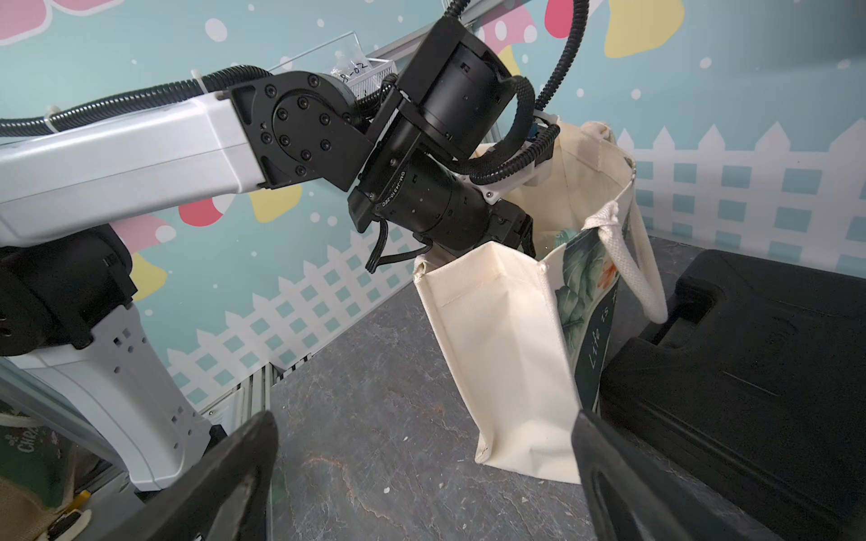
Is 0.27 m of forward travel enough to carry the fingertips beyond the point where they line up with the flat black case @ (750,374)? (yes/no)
yes
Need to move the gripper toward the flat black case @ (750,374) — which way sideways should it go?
right
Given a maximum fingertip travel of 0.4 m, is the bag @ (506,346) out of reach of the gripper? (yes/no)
no
